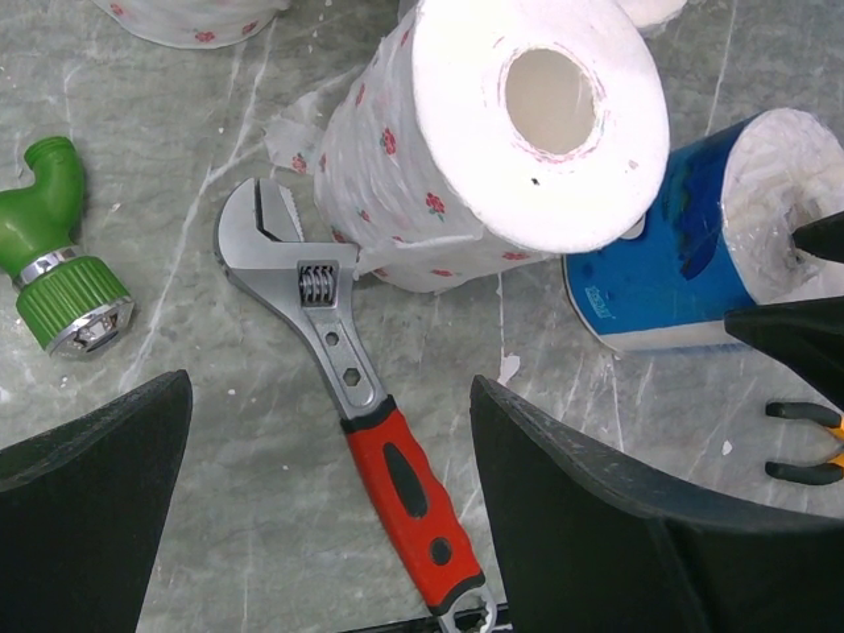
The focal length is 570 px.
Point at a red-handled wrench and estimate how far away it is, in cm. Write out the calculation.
Position in the image: (289, 271)
Edge pixels: (244, 182), (485, 581)
Apparent size = √((485 − 244)² + (581 − 182)²) = 466 px
Actual size ≈ 23.1 cm
Distance from the camera = focal length × actual size ÷ apparent size = 570 × 23.1 ÷ 466 = 28.3 cm
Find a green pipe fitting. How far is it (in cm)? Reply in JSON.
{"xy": [9, 231], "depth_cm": 21.7}
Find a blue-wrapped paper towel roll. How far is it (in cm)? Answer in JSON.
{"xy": [762, 178], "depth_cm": 25.2}
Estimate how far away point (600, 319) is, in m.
0.325
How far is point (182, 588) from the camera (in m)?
0.253
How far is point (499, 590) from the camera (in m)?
0.307
